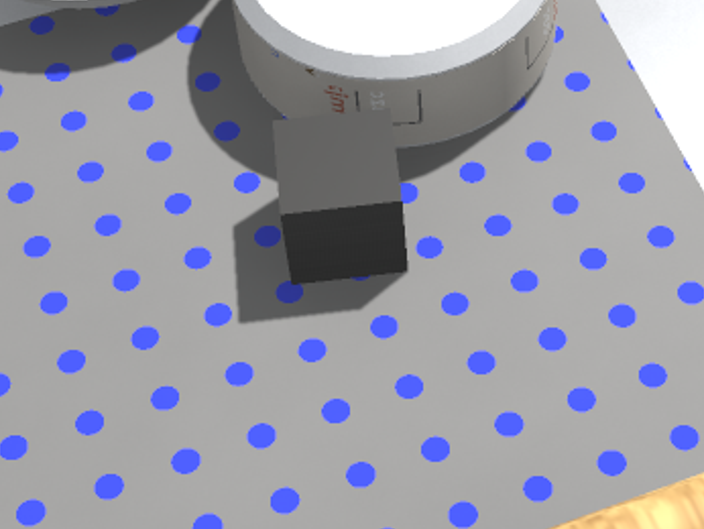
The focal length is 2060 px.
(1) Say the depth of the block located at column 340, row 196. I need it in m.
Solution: 0.485 m
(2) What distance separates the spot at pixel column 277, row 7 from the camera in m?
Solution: 0.513 m
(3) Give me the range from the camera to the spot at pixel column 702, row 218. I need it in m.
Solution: 0.509 m
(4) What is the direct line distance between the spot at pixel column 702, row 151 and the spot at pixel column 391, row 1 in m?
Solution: 0.089 m
